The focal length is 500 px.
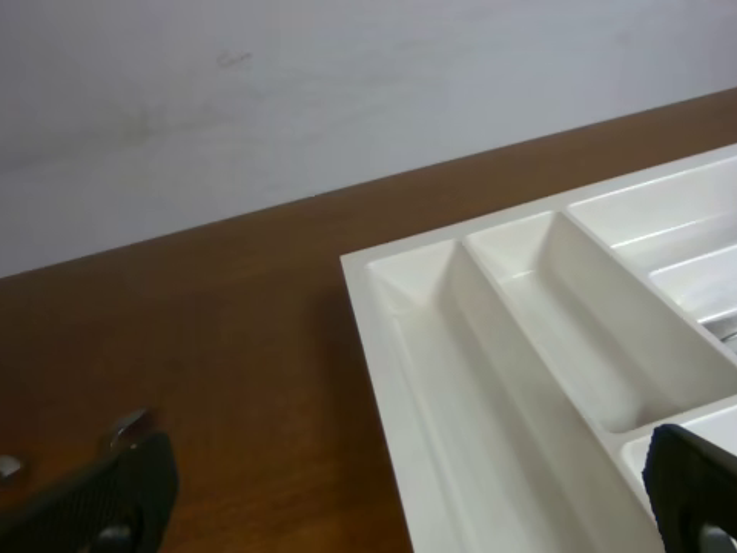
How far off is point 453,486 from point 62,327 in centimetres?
40.8

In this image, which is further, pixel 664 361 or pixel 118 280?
pixel 118 280

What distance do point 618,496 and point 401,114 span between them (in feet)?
1.588

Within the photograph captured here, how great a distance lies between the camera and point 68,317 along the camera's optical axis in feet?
1.658

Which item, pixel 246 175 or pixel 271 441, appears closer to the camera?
pixel 271 441

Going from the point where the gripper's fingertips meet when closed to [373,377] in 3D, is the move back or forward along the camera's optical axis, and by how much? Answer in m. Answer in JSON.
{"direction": "forward", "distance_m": 0.182}

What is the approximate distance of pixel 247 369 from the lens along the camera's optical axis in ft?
1.245

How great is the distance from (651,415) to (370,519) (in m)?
0.164

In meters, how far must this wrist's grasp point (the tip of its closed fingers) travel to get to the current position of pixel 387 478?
0.197

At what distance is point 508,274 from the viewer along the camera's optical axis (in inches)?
15.36

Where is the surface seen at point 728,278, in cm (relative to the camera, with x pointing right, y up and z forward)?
(23.7, -0.2, 30.6)

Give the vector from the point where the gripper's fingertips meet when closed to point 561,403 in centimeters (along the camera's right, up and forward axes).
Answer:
(8.8, -2.9, 14.5)

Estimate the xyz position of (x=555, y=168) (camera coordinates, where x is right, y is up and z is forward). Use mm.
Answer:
(207, 120, 536)

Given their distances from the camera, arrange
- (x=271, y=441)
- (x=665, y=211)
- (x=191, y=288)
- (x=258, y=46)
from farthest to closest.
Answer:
(x=258, y=46) → (x=191, y=288) → (x=665, y=211) → (x=271, y=441)

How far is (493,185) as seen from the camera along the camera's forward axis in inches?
21.14

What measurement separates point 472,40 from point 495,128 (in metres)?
0.106

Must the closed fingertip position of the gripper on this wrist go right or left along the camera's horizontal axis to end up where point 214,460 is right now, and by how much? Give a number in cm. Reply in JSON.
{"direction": "left", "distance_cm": 10.3}

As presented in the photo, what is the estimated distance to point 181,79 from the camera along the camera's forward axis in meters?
0.538

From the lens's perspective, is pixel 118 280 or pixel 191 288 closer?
pixel 191 288

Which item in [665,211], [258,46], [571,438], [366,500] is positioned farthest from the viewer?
[258,46]

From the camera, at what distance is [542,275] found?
0.384m

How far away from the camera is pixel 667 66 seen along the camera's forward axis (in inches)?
23.53

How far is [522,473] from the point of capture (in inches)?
10.11

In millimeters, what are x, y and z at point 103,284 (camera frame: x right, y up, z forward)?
(-276, -9, 548)

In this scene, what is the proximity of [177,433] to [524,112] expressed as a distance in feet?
1.692

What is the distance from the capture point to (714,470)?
7.0cm

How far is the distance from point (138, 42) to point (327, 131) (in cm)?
20.4
